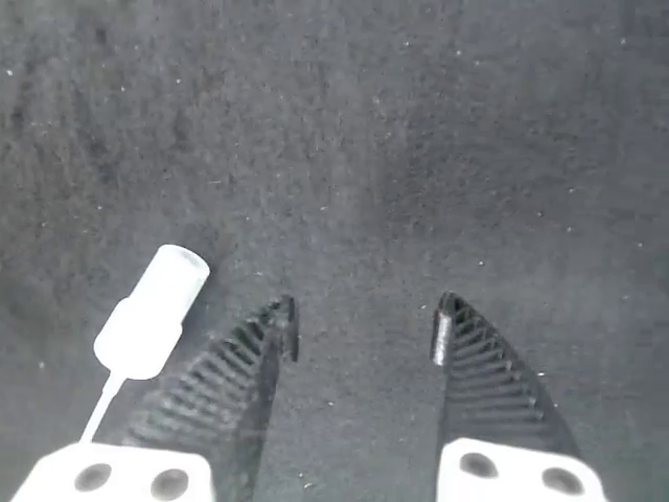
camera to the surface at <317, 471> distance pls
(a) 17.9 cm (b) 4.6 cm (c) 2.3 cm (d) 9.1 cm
a
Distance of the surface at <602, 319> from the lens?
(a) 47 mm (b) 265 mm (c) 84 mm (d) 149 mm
d
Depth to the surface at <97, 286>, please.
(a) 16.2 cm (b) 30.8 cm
a
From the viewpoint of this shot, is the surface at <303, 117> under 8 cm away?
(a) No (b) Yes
a
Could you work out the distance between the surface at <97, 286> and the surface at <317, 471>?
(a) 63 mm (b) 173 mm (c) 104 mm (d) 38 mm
c
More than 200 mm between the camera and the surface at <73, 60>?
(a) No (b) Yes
a
